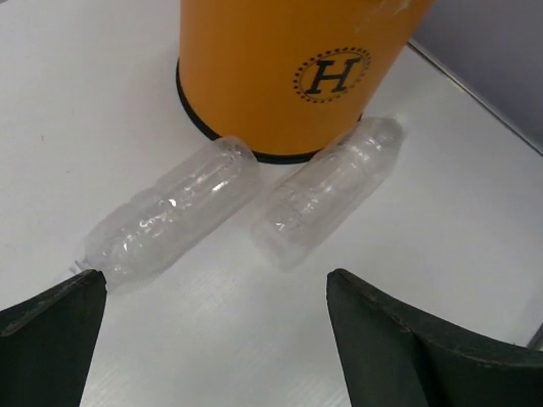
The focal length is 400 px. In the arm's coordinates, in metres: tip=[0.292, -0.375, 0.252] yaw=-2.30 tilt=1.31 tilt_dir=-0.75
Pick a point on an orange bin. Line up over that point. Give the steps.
Orange bin: at (284, 62)
Going straight down, the gripper lands at: (202, 355)
Offset right in the image: about 0.059 m
Offset up in the image: about 0.209 m
Image right, in the arm's axes = (cos(yaw), sin(yaw)) = (cos(-2.30), sin(-2.30)) = (-0.666, -0.746)
Image up, in the arm's axes = (-sin(yaw), cos(yaw)) = (0.746, -0.666)
Move = offset right * image right + offset up * image up = 0.059 * (-0.666, -0.746) + 0.209 * (0.746, -0.666) = (0.117, -0.183) m
New position = tip + move = (0.292, -0.375) + (0.117, -0.183) = (0.409, -0.558) m
Distance to move = sqrt(0.117^2 + (-0.183)^2) = 0.217 m
Lined up before the move (within 0.02 m)? 0.217 >= 0.02, so no
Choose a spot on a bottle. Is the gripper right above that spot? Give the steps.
Bottle: at (307, 207)
Going straight down, the gripper lands at: (202, 355)
Offset right in the image: about 0.110 m
Offset up in the image: about 0.155 m
Image right, in the arm's axes = (cos(yaw), sin(yaw)) = (cos(-2.30), sin(-2.30)) = (-0.666, -0.746)
Image up, in the arm's axes = (-sin(yaw), cos(yaw)) = (0.746, -0.666)
Move = offset right * image right + offset up * image up = 0.110 * (-0.666, -0.746) + 0.155 * (0.746, -0.666) = (0.042, -0.185) m
New position = tip + move = (0.292, -0.375) + (0.042, -0.185) = (0.334, -0.560) m
Distance to move = sqrt(0.042^2 + (-0.185)^2) = 0.190 m
Lined up (within 0.02 m)? 0.190 >= 0.02, so no
